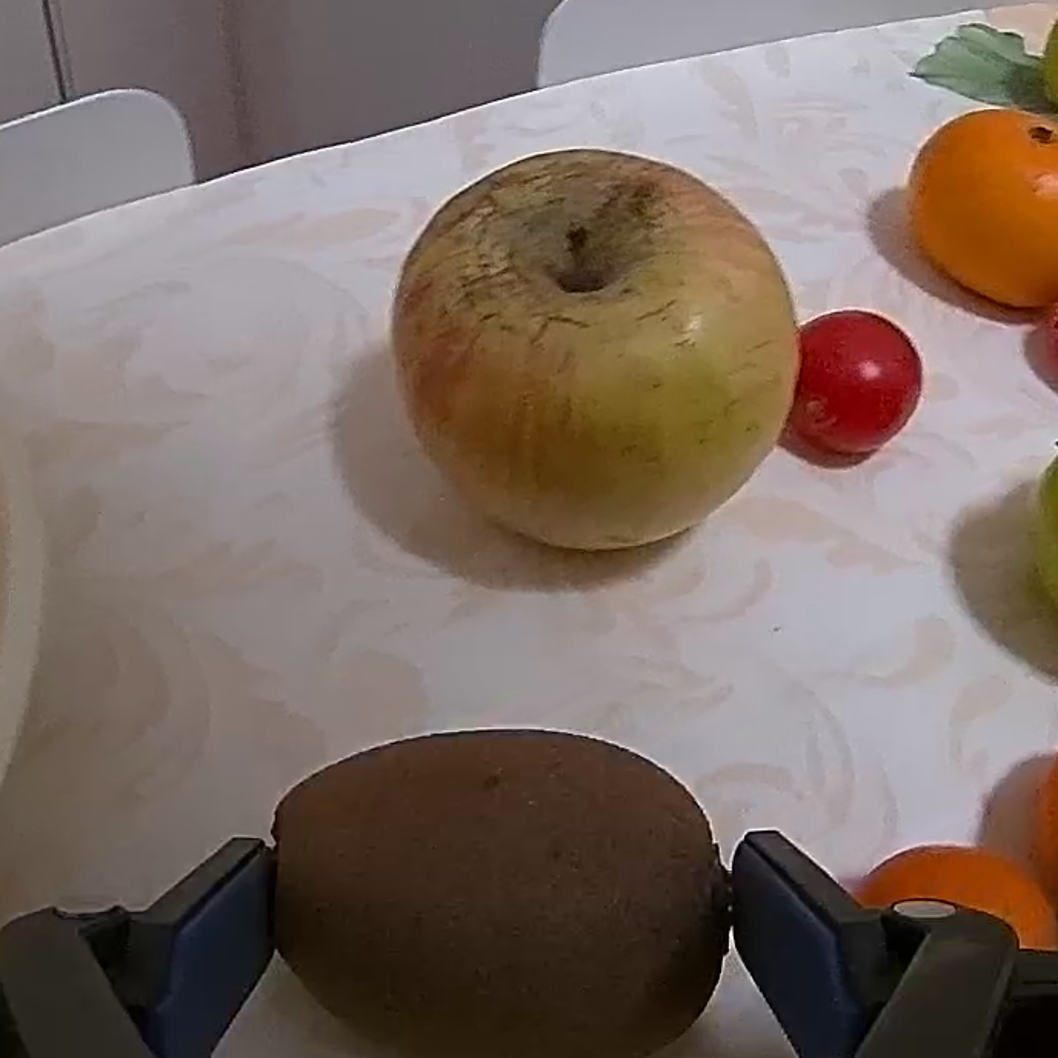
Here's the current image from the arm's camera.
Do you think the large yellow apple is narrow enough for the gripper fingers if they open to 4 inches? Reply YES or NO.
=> YES.
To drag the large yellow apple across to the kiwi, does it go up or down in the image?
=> Down.
